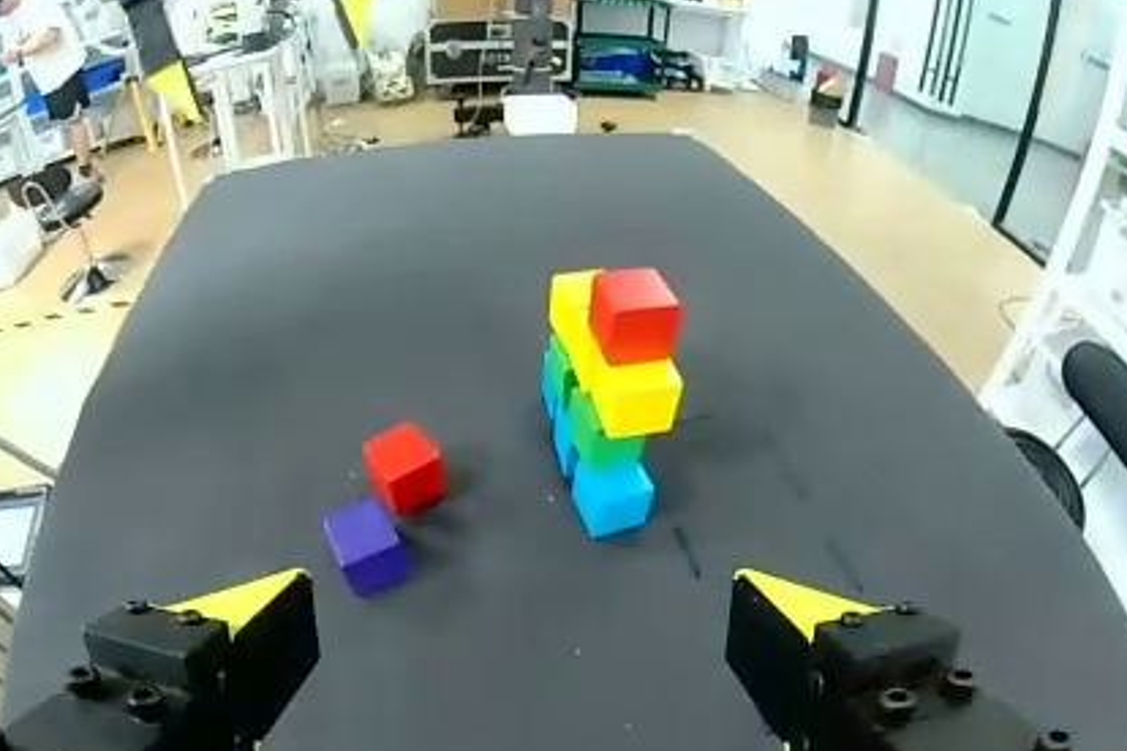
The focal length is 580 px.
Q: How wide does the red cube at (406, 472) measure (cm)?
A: 3.4 cm
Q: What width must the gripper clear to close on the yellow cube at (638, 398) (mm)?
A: 36 mm
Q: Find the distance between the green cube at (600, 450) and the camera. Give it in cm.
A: 26.6 cm
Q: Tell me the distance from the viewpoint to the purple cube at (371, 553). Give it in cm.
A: 23.6 cm
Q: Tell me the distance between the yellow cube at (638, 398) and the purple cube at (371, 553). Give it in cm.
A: 13.3 cm
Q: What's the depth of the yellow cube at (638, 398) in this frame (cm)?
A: 23.9 cm
